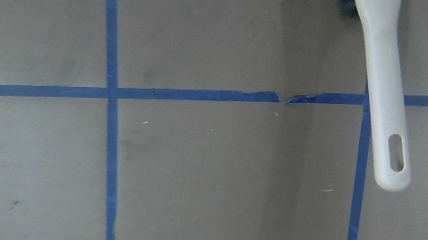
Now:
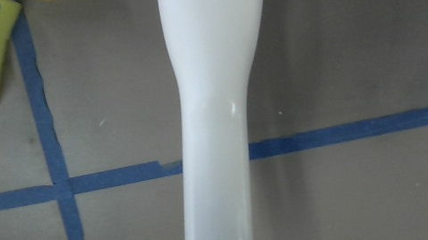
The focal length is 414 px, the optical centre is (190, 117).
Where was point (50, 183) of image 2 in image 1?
out of view
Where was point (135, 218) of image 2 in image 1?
out of view
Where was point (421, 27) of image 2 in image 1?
[64, 39]
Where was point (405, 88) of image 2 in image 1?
[53, 72]
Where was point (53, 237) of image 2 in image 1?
out of view
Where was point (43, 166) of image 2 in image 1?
out of view
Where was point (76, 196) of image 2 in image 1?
out of view
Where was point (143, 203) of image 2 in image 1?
out of view
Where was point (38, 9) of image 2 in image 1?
out of view
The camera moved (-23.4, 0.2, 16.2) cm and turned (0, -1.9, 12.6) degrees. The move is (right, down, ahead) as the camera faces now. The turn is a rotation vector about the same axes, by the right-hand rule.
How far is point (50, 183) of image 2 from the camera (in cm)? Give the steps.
In image 1: out of view, so can't triangulate
Estimated depth: about 22.8 cm
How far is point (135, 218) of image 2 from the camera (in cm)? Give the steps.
In image 1: out of view, so can't triangulate
Estimated depth: about 23.3 cm
